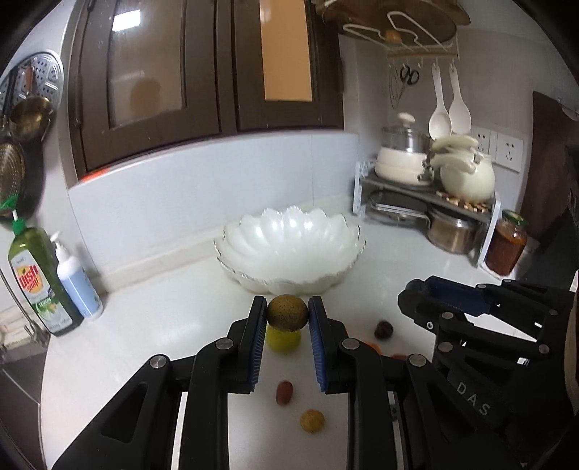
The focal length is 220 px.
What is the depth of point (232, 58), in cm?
38.9
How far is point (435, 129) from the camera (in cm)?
42.6
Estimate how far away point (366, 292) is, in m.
0.38
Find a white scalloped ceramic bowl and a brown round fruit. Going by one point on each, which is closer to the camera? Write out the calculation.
White scalloped ceramic bowl: at (294, 252), depth ≈ 48.9 cm
Brown round fruit: at (288, 312), depth ≈ 11.2 cm
Depths: 11.2 < 48.9
Answer: brown round fruit
